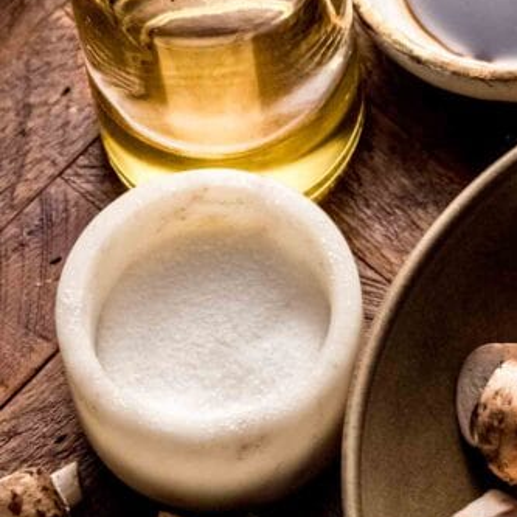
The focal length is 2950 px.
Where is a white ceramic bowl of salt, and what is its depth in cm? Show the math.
Location: (211, 336)
Edges: (205, 171), (215, 508)
Apparent size = √((215 − 205)² + (508 − 171)²) = 337 px
True size ≈ 8.6 cm
Depth = focal length × true size / apparent size = 2950 × 8.6 / 337 = 75.3 cm
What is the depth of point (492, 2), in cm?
82.3
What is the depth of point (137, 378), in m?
0.746
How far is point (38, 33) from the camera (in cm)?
83.0
